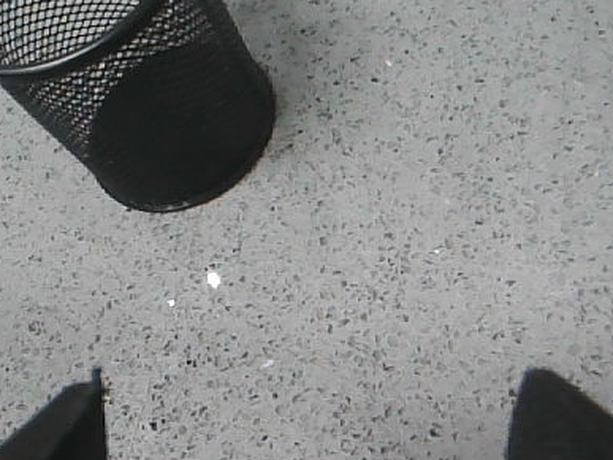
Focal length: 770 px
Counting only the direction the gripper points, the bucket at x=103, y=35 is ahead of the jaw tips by 13 centimeters.
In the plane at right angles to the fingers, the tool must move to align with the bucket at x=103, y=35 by 6 centimeters left and 4 centimeters up.
